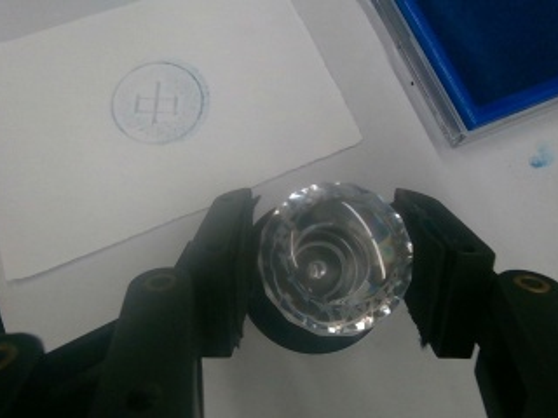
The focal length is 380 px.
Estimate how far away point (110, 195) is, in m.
0.152
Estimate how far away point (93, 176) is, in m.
0.154
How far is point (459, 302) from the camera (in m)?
0.076
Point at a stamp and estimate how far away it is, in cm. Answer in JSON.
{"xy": [161, 94], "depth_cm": 16.4}
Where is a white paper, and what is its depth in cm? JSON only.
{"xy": [86, 187], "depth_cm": 15.3}
